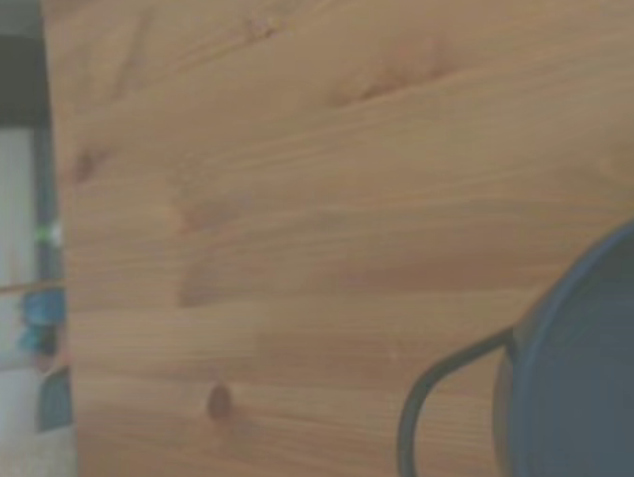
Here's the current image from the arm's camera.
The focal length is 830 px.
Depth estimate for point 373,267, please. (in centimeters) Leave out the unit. 40.2
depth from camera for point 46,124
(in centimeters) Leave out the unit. 192.5
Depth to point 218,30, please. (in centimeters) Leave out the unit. 48.2
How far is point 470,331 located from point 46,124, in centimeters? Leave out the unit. 172.8
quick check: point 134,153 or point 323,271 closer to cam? point 323,271
